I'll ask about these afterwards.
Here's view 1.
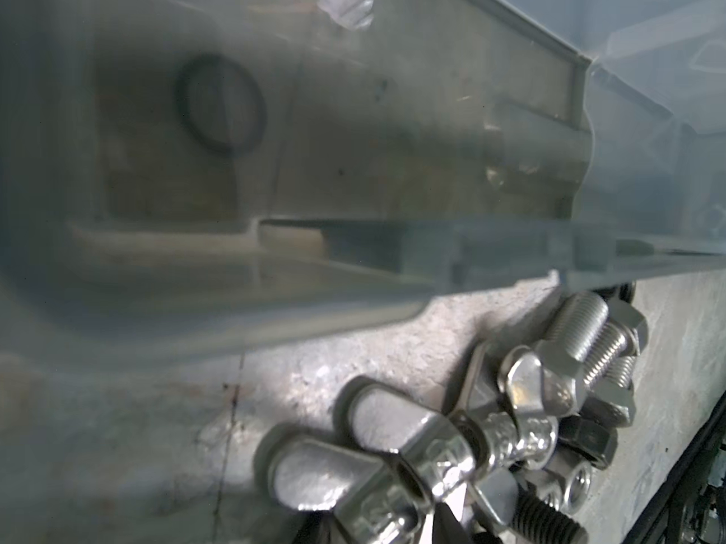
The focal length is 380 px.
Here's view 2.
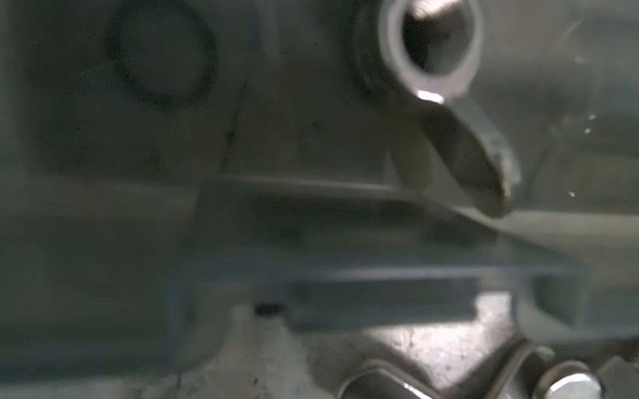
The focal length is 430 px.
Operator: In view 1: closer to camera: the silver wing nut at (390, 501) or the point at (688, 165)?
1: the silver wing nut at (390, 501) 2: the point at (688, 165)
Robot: 1
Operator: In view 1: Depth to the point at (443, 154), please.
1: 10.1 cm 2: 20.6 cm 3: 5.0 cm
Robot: 1
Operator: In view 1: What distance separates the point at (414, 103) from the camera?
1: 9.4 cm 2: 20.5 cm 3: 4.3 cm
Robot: 1
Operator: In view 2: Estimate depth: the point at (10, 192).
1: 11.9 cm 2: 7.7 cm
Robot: 2
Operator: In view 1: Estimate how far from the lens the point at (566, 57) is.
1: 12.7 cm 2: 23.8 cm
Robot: 1
